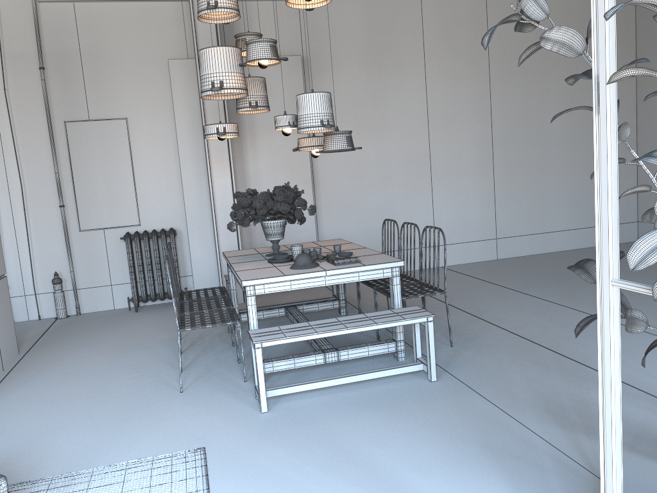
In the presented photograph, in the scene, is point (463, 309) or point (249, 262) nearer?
point (249, 262)

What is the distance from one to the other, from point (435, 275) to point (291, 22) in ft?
12.6

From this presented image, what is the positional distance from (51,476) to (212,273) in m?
4.31

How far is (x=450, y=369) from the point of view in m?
4.17

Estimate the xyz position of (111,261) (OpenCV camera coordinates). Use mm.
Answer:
(-2720, 189, 7125)

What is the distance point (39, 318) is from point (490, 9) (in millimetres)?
7275

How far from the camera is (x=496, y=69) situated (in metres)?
8.18

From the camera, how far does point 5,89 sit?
658 cm

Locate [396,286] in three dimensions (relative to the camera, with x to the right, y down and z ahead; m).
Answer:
(0.52, 0.31, 4.36)

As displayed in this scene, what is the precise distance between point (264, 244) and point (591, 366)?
4432mm

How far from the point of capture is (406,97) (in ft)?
25.9

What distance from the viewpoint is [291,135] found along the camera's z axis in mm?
7359

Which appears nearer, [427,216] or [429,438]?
[429,438]

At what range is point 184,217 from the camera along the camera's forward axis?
7.30 m

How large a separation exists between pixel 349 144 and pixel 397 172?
3.21 meters

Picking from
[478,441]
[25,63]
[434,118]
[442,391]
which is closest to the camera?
[478,441]

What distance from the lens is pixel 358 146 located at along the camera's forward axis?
7779 millimetres

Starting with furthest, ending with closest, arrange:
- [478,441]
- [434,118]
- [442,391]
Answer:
[434,118] > [442,391] > [478,441]

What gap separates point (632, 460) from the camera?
2.76m

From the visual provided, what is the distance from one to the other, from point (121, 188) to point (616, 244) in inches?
255

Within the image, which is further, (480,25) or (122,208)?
(480,25)

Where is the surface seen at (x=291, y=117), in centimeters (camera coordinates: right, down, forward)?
(-32, -111, 488)

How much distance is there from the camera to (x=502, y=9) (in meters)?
8.10
